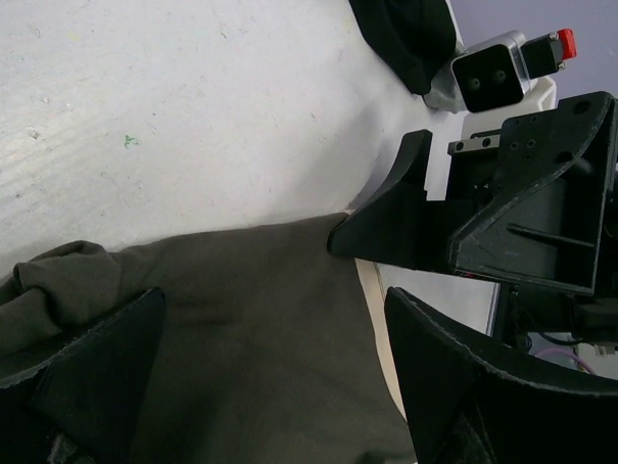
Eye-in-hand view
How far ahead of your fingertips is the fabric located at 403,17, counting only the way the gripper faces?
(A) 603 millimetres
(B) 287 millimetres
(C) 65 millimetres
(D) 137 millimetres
B

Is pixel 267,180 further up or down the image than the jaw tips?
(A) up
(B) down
A

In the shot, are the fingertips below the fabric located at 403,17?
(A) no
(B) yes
B

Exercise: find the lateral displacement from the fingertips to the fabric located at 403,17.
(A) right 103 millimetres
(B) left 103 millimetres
A

